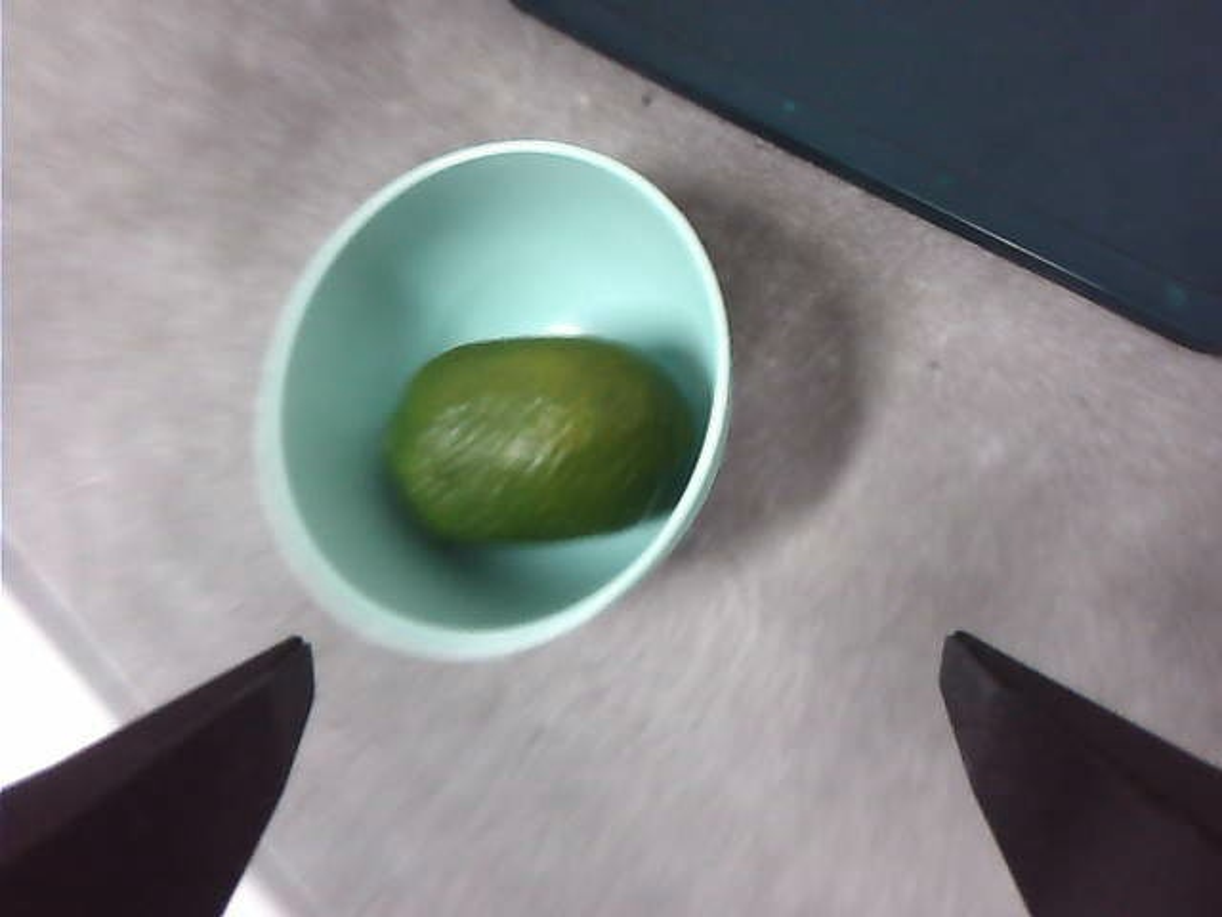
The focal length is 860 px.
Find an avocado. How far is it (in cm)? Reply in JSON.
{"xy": [539, 440], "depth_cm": 19.5}
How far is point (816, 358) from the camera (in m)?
0.229
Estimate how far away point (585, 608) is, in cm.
17.9
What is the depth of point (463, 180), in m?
0.216
